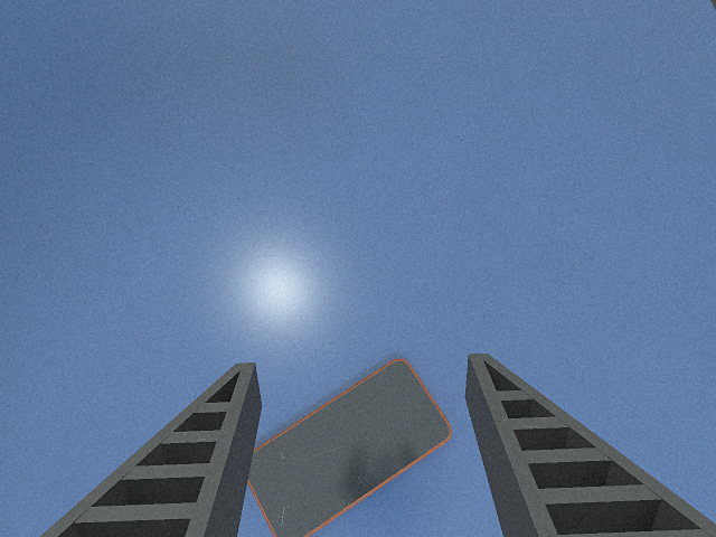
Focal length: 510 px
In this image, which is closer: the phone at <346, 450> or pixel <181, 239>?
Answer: The phone at <346, 450>
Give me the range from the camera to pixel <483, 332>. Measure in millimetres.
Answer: About 409 millimetres
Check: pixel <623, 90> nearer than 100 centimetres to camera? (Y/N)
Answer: Y
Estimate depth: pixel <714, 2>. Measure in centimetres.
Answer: About 113.5 centimetres
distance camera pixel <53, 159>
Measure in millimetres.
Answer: About 491 millimetres
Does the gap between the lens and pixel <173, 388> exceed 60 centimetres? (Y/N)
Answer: N
